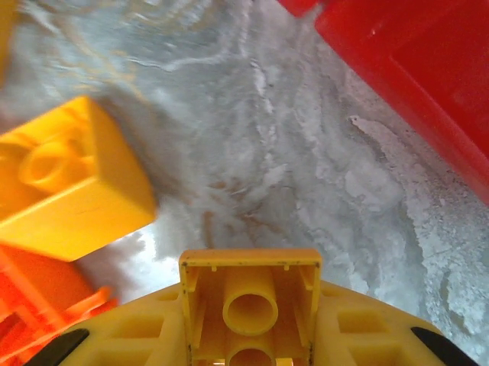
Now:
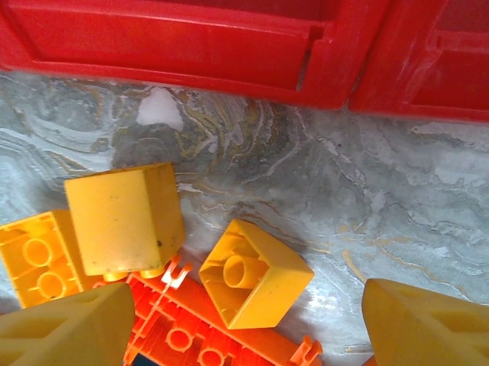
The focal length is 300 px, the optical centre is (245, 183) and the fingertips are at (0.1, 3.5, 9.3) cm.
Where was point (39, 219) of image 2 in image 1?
out of view
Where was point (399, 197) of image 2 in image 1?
[298, 182]
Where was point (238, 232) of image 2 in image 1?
[80, 113]
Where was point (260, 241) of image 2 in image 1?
[104, 143]
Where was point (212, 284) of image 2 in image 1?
[2, 165]
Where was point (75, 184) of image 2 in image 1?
out of view
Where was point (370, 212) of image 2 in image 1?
[259, 182]
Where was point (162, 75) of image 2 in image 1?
out of view
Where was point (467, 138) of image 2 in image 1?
[392, 158]
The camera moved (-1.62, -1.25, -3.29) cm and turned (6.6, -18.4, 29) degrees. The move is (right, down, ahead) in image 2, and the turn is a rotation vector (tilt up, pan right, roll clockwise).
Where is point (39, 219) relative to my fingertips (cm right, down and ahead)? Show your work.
Same point in image 1: out of view, so can't triangulate
Depth by eye ≈ 12.4 cm
Right of the camera ≈ -8.7 cm
Down from the camera ≈ 1.5 cm
Offset = (right, down, depth) − fingertips = (-8.7, 1.5, 12.4) − (0.1, 3.5, 9.3) = (-8.8, -2.0, 3.1) cm
Would the fingertips close on that exact spot? no
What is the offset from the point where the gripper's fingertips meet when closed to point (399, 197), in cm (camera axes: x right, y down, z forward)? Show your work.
Same point in image 1: (298, 182)
Lens distortion: small
Corrected for the turn = (298, 182) rotated by (-6.6, 18.4, -29) degrees = (404, 163)
Disparity in y = 163 − 197 = -34 px
Pixels from centre = 163 − 183 = -20 px
Depth = (focal length × move down − pixels from centre × move ahead) / disparity = (300 × (-1.25) − (-20) × (-3.29)) / (-34) = (-375 − 65.8) / (-34) = -440.8 / (-34) = 13.0 cm
Right of the camera = (x − centre x) × depth / focal length = (399 − 245) × 13.0 / 300 = 6.7 cm
Down from the camera = (y − centre y) × depth / focal length = (197 − 183) × 13.0 / 300 = 0.6 cm
Offset = (right, down, depth) − fingertips = (6.7, 0.6, 13.0) − (0.1, 3.5, 9.3) = (6.6, -2.9, 3.7) cm
Would the fingertips close on that exact spot? no
